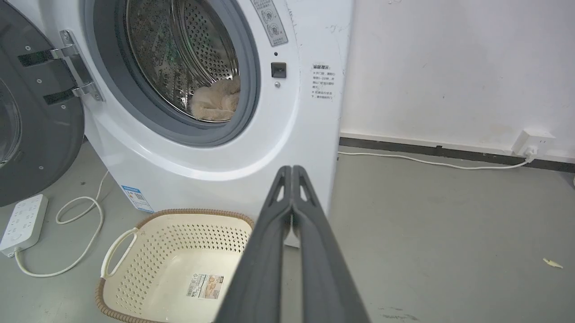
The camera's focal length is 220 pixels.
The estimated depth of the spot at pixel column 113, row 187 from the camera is 32.6 in.
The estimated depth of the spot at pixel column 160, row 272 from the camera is 21.9 in.
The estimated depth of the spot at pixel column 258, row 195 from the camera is 18.8 in.
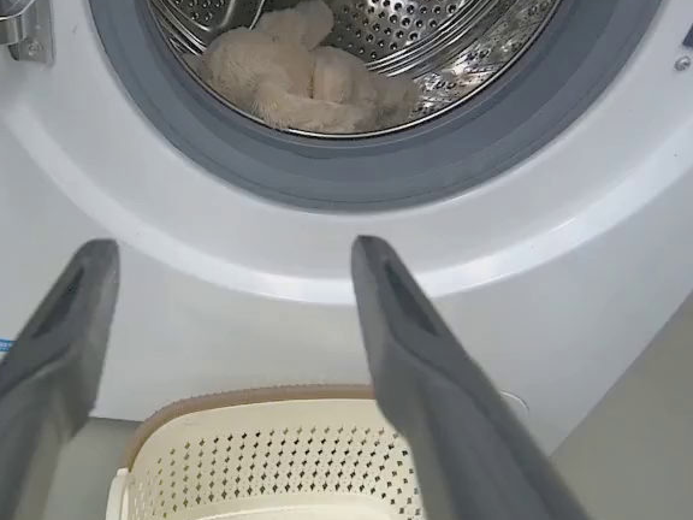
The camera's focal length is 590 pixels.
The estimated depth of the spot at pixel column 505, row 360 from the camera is 21.4 in.
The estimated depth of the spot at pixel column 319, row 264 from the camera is 18.6 in.
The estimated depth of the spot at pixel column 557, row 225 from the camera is 18.2 in.
